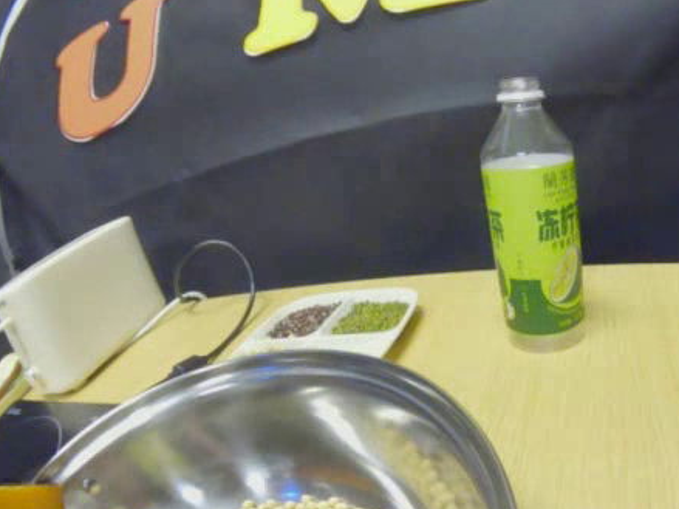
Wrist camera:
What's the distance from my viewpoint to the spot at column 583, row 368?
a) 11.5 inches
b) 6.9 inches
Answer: a) 11.5 inches
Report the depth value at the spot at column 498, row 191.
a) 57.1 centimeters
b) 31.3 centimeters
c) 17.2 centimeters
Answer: b) 31.3 centimeters
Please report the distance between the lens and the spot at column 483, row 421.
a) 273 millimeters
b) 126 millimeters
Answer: a) 273 millimeters
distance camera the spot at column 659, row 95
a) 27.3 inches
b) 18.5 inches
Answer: b) 18.5 inches
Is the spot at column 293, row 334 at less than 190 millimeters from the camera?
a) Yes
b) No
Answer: b) No
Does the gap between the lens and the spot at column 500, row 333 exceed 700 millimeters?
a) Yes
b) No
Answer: b) No
